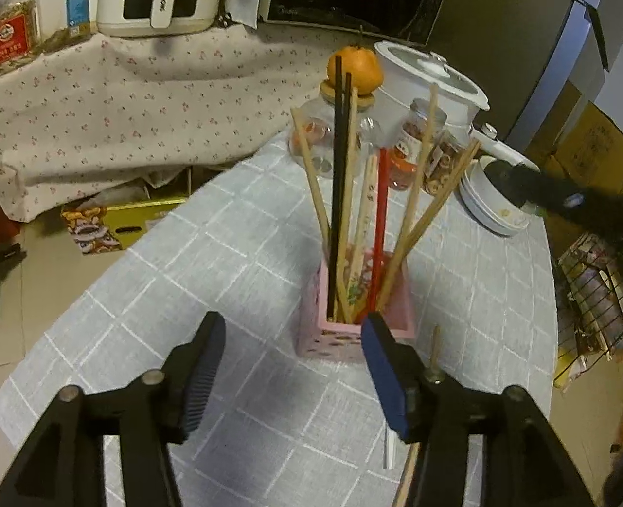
Along the camera's viewing axis, the surface at column 52, row 285 is 46 cm out.
Relative to the camera, the surface at column 216, row 160 sits at a depth of 56 cm.
Between the surface at column 254, row 125 and the surface at column 173, row 44, the more distant from the lens is the surface at column 254, row 125.
The distance from the surface at column 216, row 160 to the surface at column 225, row 246 is 31 cm.
